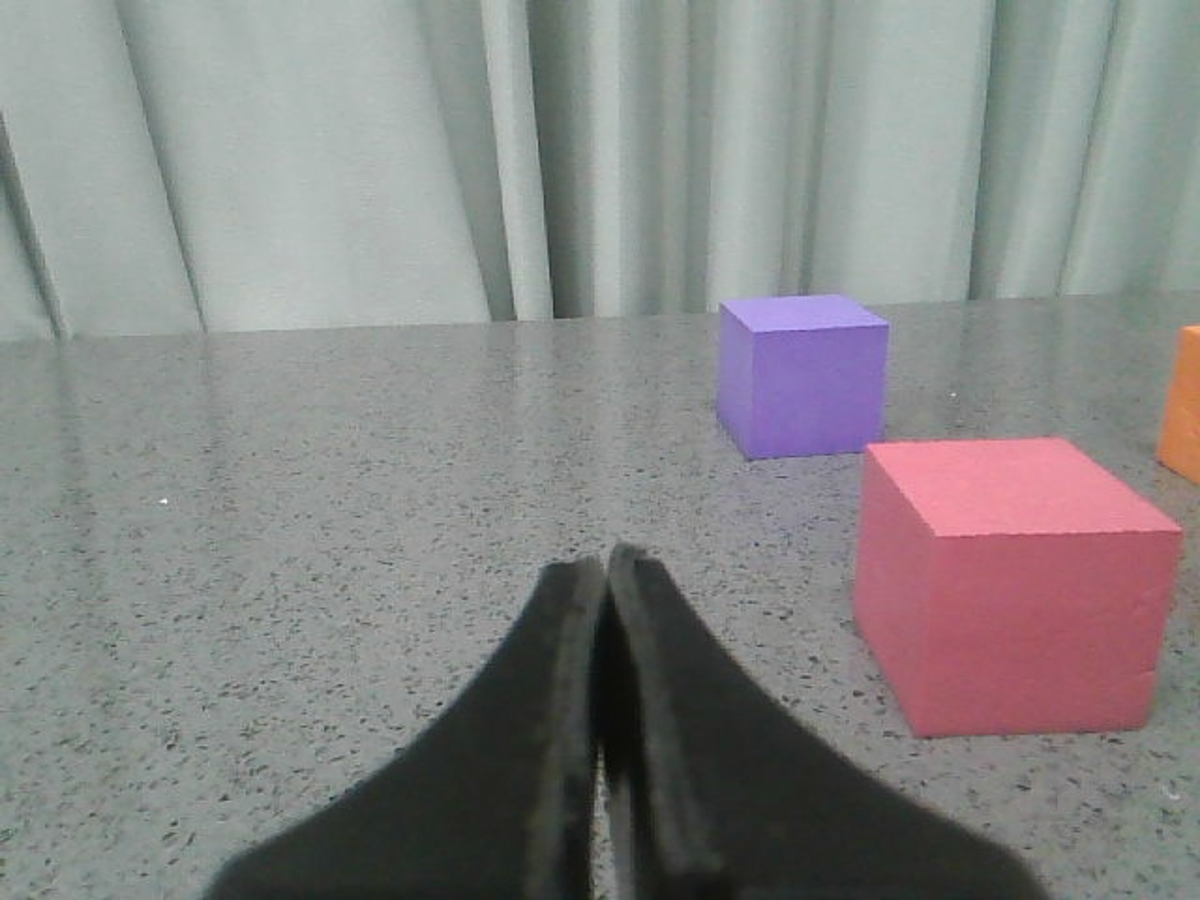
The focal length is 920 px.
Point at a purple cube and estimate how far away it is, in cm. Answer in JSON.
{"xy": [801, 357], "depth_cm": 39.7}
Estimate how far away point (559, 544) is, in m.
0.341
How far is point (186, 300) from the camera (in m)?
0.637
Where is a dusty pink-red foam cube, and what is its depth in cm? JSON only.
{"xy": [1015, 580], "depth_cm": 22.4}
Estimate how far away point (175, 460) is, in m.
0.427
